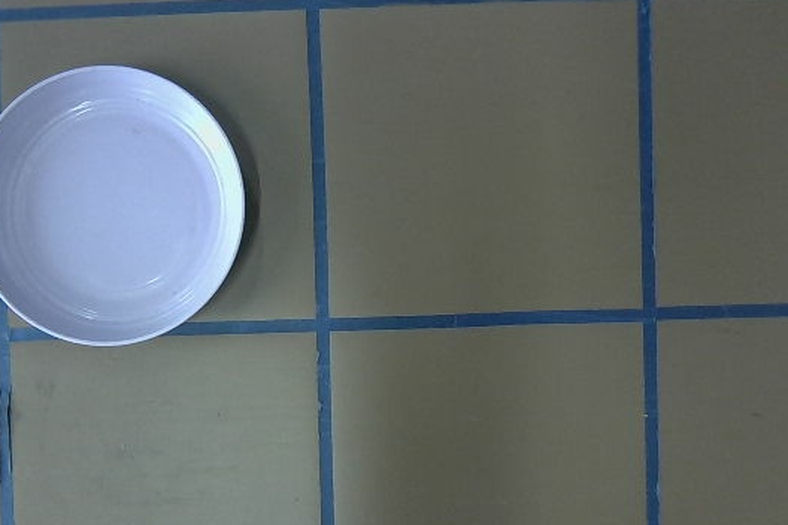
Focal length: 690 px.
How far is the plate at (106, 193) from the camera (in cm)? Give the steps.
Physical size ≈ 19.8 cm
Opposite edges: (105, 66), (105, 345)
Size in pixels = 345 - 66 = 279 px
Depth = focal length · physical size / size in pixels = 690 · 19.8 / 279 = 49.0 cm
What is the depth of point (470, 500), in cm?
50.9
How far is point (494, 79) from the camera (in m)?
0.507
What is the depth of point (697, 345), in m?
0.505
